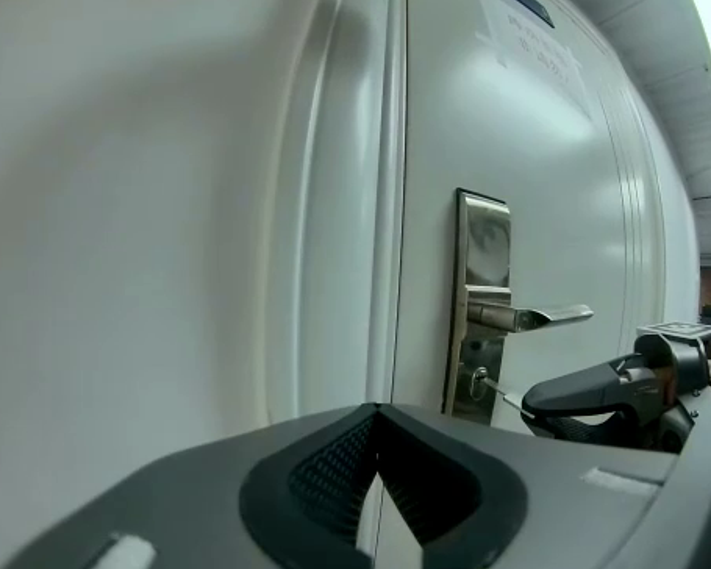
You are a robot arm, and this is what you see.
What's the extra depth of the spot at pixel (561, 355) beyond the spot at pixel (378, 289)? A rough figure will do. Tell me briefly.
by 7 cm

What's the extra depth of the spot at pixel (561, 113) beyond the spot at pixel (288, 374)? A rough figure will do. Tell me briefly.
by 11 cm

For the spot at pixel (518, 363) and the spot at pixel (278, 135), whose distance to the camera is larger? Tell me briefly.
the spot at pixel (518, 363)

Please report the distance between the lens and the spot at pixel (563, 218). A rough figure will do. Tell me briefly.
Estimated at 26 cm.

